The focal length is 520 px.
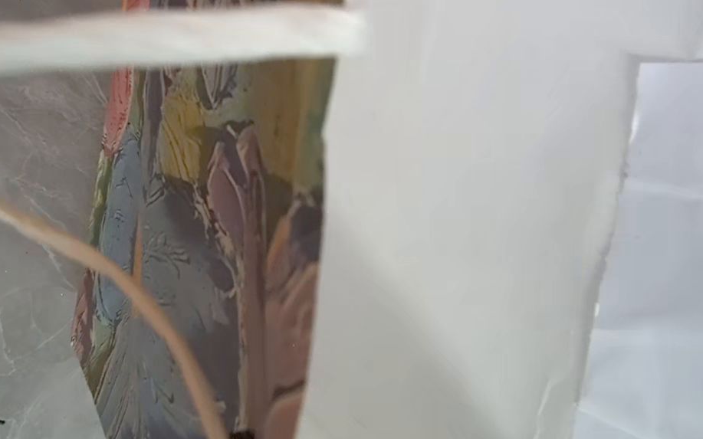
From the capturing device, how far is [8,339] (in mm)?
302

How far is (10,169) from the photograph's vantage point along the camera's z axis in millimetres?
313

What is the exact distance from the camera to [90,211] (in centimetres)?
32.9

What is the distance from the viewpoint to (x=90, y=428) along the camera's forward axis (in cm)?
31.6

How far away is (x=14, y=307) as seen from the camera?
0.305m

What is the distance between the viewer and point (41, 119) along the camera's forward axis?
1.063 feet

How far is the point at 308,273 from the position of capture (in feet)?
0.191
